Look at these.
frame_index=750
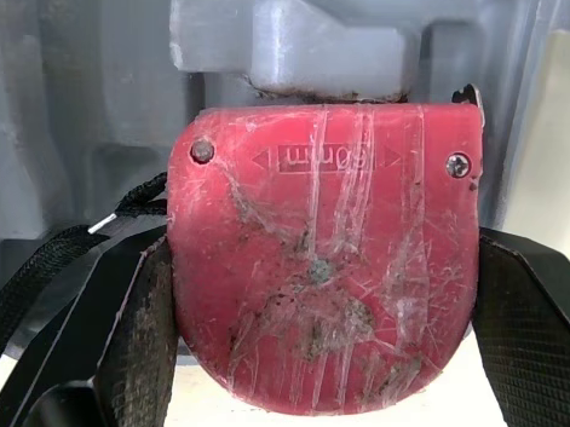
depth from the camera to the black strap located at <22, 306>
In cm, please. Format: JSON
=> {"result_cm": 9.9}
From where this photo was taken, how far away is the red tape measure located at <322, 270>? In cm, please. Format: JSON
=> {"result_cm": 8.3}
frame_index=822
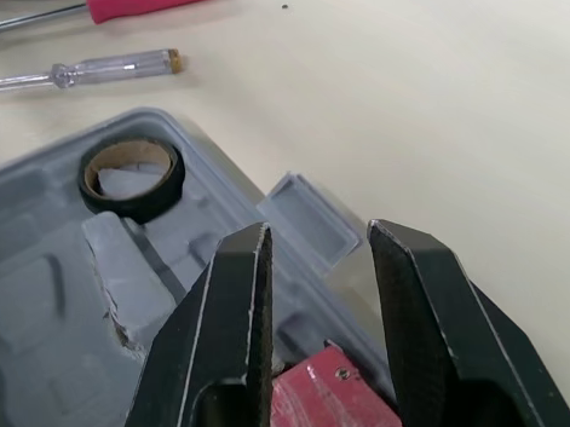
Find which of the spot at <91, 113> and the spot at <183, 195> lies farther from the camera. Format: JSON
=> {"result": "spot at <91, 113>"}
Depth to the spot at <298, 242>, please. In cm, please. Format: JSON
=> {"result_cm": 17.7}
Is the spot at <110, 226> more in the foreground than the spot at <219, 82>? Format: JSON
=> {"result": true}
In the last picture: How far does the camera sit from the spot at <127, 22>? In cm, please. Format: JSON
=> {"result_cm": 29.6}
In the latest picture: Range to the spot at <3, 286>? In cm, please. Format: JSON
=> {"result_cm": 17.2}
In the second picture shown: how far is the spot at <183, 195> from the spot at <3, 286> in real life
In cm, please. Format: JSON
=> {"result_cm": 7.5}
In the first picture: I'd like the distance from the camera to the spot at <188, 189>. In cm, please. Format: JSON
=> {"result_cm": 8.2}
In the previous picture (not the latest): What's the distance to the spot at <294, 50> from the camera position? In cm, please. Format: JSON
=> {"result_cm": 9.3}
